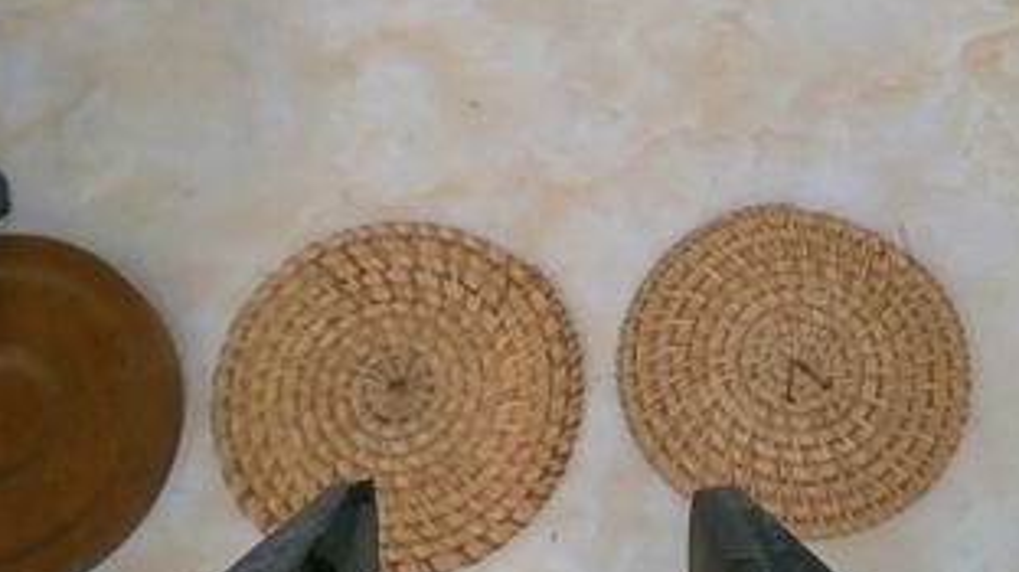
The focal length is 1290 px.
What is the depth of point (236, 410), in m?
0.369
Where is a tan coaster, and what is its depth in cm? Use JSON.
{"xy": [795, 367], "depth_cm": 36.4}
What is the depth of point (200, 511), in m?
0.363
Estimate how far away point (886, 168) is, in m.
0.388
